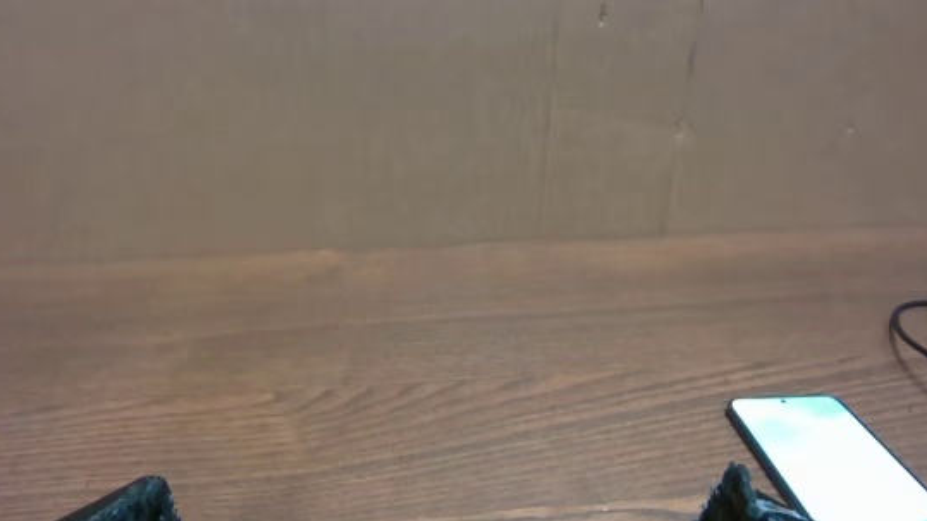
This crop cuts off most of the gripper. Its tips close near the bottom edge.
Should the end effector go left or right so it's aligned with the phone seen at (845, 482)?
right
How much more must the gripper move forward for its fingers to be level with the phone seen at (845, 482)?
about 165 mm
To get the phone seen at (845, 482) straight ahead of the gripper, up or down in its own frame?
down
